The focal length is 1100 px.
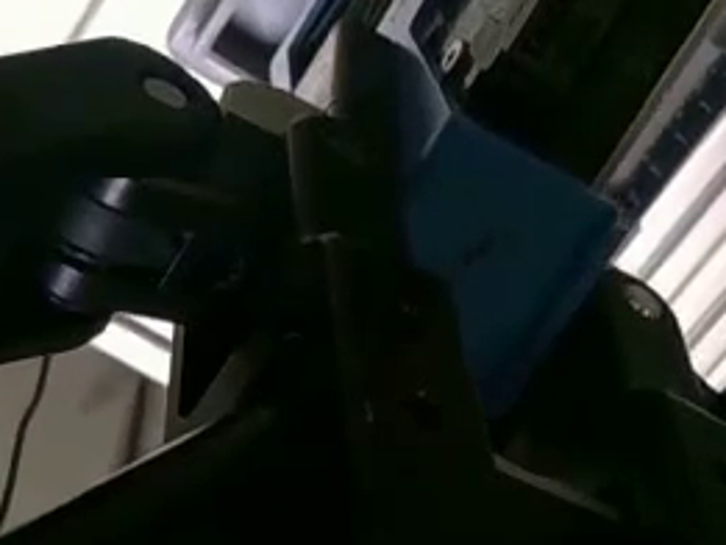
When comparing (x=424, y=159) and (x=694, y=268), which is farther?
(x=694, y=268)

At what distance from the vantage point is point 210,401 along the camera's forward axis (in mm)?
101

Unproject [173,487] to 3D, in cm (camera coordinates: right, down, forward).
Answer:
(-1.3, 1.5, 7.8)

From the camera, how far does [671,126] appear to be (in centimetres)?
44.1

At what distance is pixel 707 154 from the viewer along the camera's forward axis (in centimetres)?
46.2

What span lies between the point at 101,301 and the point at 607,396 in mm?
51

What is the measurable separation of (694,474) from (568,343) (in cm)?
3.7

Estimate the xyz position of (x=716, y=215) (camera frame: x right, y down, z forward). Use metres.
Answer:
(0.154, -0.025, 0.475)

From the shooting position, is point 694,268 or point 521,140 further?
point 694,268

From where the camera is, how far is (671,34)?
12.3cm

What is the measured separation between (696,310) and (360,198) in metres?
0.413

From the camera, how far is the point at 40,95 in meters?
0.099

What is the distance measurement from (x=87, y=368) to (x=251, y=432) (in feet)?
1.365

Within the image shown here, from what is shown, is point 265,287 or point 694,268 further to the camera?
point 694,268

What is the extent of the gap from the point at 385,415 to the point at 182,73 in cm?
4.9

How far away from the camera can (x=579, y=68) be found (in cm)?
12.6

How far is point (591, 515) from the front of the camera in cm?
9.0

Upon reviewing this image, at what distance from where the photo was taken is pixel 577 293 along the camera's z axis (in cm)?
12.2

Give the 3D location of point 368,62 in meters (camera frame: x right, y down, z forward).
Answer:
(0.001, -0.027, 0.141)

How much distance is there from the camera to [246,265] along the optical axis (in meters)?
0.110
